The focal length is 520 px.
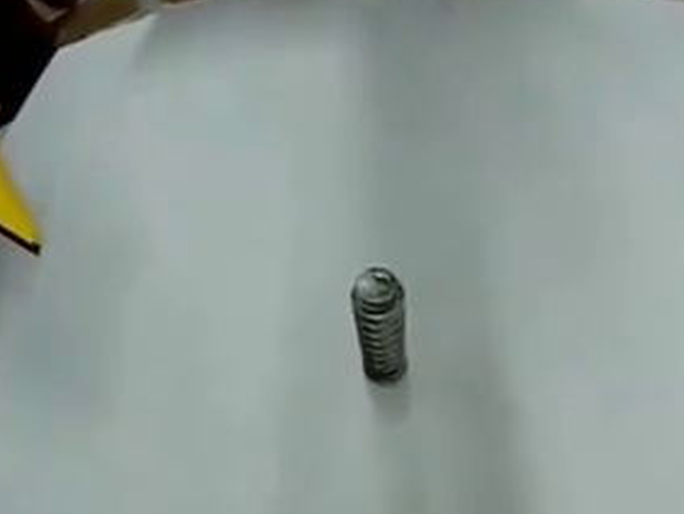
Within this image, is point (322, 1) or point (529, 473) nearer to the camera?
point (529, 473)

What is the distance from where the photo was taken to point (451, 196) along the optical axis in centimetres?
24.0

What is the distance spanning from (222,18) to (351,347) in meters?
0.310

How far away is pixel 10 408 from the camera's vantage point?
0.669ft

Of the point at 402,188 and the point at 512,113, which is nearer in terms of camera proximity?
the point at 402,188

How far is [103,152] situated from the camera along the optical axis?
0.297 m

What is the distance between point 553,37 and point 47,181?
34.6 cm

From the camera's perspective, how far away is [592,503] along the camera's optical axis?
15.2 cm

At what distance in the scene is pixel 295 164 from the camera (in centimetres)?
26.3

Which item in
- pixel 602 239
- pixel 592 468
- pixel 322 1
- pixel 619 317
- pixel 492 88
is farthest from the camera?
pixel 322 1

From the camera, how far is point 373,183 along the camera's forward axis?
0.815 ft

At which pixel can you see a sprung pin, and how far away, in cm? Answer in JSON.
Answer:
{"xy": [380, 322], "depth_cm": 15.0}

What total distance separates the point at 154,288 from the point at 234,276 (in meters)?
0.040

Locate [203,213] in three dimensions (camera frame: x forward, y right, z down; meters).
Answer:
(0.251, -0.069, -0.024)

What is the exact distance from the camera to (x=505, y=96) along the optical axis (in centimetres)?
28.3

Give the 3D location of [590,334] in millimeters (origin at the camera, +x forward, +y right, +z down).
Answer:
(191, 101, 29)

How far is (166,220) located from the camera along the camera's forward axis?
252 millimetres

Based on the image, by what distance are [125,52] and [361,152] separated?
0.818 feet
